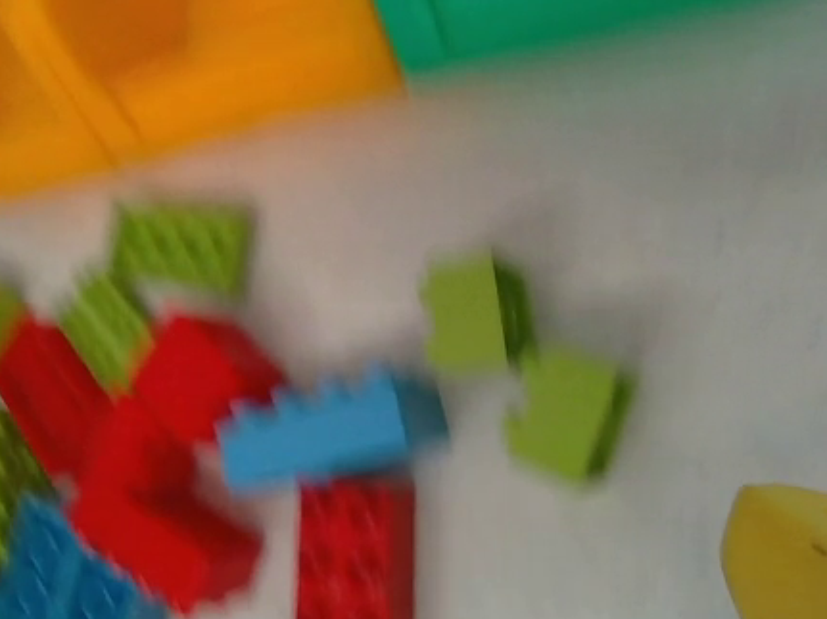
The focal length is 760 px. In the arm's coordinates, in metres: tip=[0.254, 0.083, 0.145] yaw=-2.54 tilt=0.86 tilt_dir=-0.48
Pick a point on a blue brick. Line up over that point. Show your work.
Blue brick: at (327, 430)
Going straight down, the gripper lands at: (562, 490)
Offset right in the image ≈ -0.065 m
Offset up in the image ≈ 0.017 m
Image right, in the arm's axes = (cos(yaw), sin(yaw)) = (cos(-2.54), sin(-2.54)) = (-0.824, -0.566)
Image up, in the arm's axes = (-sin(yaw), cos(yaw)) = (0.566, -0.824)
Move = offset right * image right + offset up * image up = -0.065 * (-0.824, -0.566) + 0.017 * (0.566, -0.824) = (0.063, 0.023) m
New position = tip + move = (0.254, 0.083) + (0.063, 0.023) = (0.317, 0.106) m
Length of the move = sqrt(0.063^2 + 0.023^2) = 0.067 m
Lined up before the move (within 0.02 m)? 0.067 >= 0.02, so no
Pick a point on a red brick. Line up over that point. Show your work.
Red brick: at (354, 587)
Going straight down, the gripper lands at: (562, 490)
Offset right in the image ≈ -0.063 m
Offset up in the image ≈ -0.027 m
Image right, in the arm's axes = (cos(yaw), sin(yaw)) = (cos(-2.54), sin(-2.54)) = (-0.824, -0.566)
Image up, in the arm's axes = (-sin(yaw), cos(yaw)) = (0.566, -0.824)
Move = offset right * image right + offset up * image up = -0.063 * (-0.824, -0.566) + (-0.027) * (0.566, -0.824) = (0.037, 0.058) m
New position = tip + move = (0.254, 0.083) + (0.037, 0.058) = (0.291, 0.141) m
Length of the move = sqrt(0.037^2 + 0.058^2) = 0.069 m
Lined up before the move (within 0.02 m)? 0.069 >= 0.02, so no
